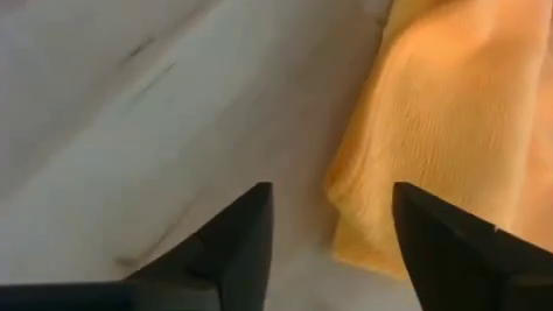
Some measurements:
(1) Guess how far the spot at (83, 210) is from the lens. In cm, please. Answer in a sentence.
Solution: It's 13.3 centimeters away.
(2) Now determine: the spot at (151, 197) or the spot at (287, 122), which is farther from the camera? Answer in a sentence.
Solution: The farther one is the spot at (287, 122).
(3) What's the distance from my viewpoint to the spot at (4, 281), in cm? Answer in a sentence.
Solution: It's 12.4 centimeters away.
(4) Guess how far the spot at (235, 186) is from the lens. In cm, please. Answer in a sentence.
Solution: It's roughly 15.2 centimeters from the lens.
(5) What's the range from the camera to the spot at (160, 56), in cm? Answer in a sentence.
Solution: I'd estimate 14.9 centimeters.
